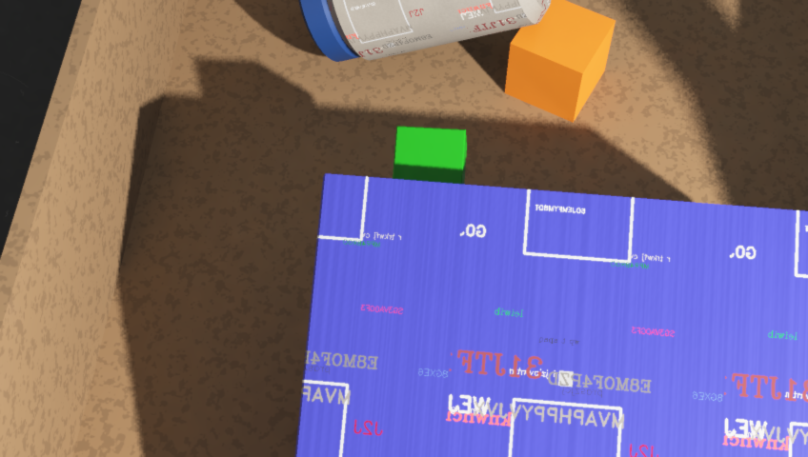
I'm wondering how far the cube at (559, 59) is from the surface at (186, 426). Roughly is fine. Spell it out.
Answer: Twenty-five centimetres.
The block at (430, 154) vs the cube at (559, 59), which is nearer the lens?
Answer: The block.
In terms of depth, which comes first from the camera: the surface at (327, 393) or the surface at (291, 334)?
Answer: The surface at (327, 393).
Estimate the camera's range to the surface at (186, 426). Roughly is fine. Spell it out.
Answer: Fifty-five centimetres.
Is the camera more than 30 centimetres away from the surface at (622, 37)?
Answer: Yes.
please estimate depth for the surface at (111, 84)
Roughly is fine. Spell it out.
Answer: Fifty-five centimetres.
Distance of the surface at (273, 19) from the lens? Roughly is fine. Spell it out.
Answer: Sixty-eight centimetres.
In this picture, how far from the camera is the surface at (120, 320)? Roughly is fine. Spell it out.
Answer: Fifty-eight centimetres.
